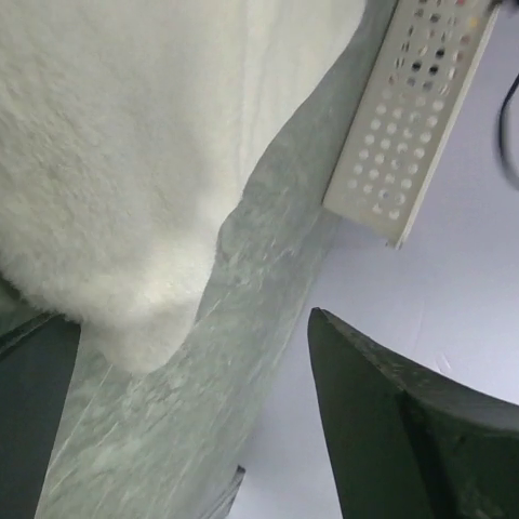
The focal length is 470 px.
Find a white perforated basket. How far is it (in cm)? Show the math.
Position in the image: (439, 29)
Edges: (364, 92), (451, 126)
Apparent size = √((451 − 364)² + (126 − 92)²) = 93 px
Actual size ≈ 8.6 cm
Depth = focal length × actual size ÷ apparent size = 470 × 8.6 ÷ 93 = 43.5 cm
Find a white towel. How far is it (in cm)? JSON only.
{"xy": [89, 216], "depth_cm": 14.0}
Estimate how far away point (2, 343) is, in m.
0.109
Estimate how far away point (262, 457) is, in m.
0.682
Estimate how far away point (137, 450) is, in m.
0.275
